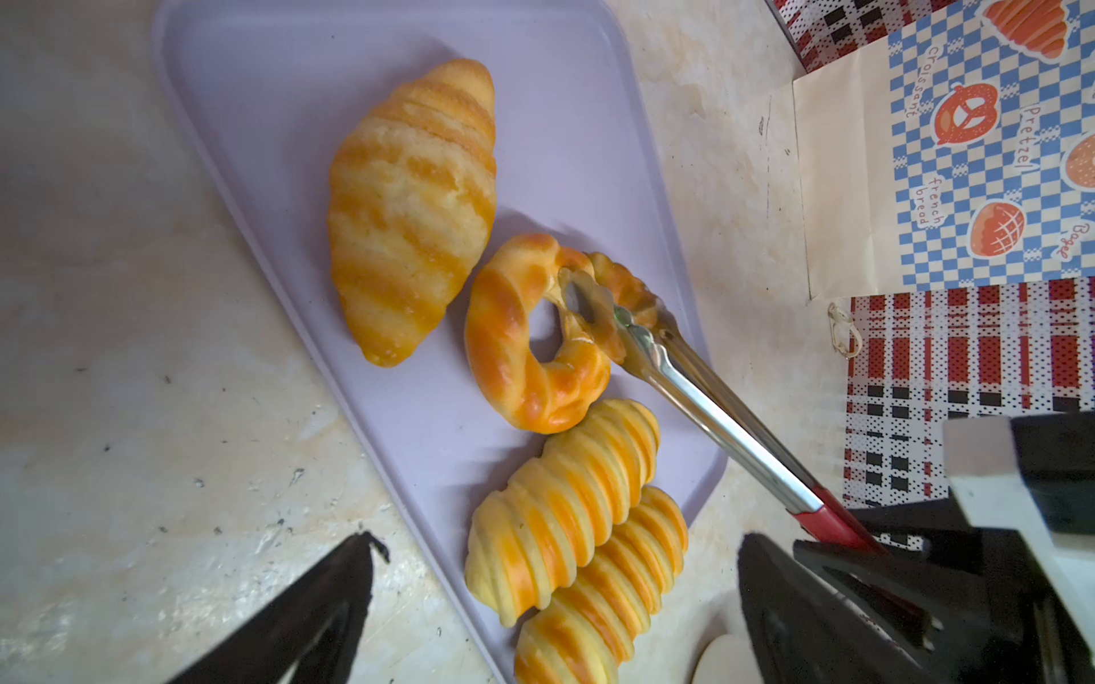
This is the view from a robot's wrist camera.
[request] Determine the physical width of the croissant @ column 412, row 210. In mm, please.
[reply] 67mm
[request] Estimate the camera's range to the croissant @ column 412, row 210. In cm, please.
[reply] 15cm
